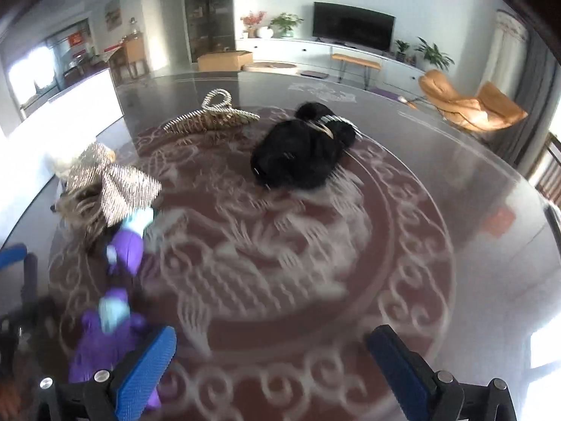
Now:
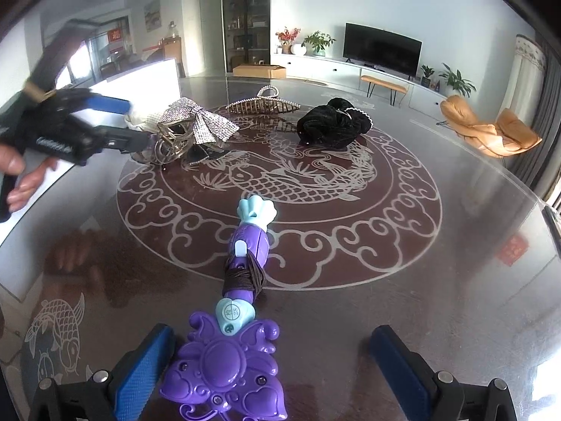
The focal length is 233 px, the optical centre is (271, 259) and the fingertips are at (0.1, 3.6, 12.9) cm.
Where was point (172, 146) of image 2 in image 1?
[85, 224]
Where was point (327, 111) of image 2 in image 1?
[295, 131]
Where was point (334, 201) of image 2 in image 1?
[310, 306]
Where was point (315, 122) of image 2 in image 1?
[277, 153]
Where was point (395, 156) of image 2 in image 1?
[391, 183]
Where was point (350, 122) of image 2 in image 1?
[331, 144]
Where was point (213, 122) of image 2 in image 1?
[125, 185]
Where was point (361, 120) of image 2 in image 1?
[345, 134]
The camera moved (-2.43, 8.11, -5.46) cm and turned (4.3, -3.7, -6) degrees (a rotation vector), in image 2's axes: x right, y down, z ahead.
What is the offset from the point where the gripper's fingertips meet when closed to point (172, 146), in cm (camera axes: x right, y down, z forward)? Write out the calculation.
In image 1: (85, 224)
Lens distortion: too large to triangulate
Estimated depth ~ 18.4 cm
Right of the camera ~ -9.3 cm
Down from the camera ~ -10.5 cm
From the fingertips = (right, down, depth) - fingertips = (-9.3, -10.5, 18.4) - (0.1, 3.6, 12.9) = (-9.4, -14.1, 5.5) cm
Between the fingers? no
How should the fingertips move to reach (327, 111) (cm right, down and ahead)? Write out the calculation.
In image 1: (295, 131)
Lens distortion: too large to triangulate
Estimated depth ~ 20.8 cm
Right of the camera ~ 6.0 cm
Down from the camera ~ -15.9 cm
From the fingertips = (right, down, depth) - fingertips = (6.0, -15.9, 20.8) - (0.1, 3.6, 12.9) = (5.9, -19.5, 7.9) cm
Between the fingers? no
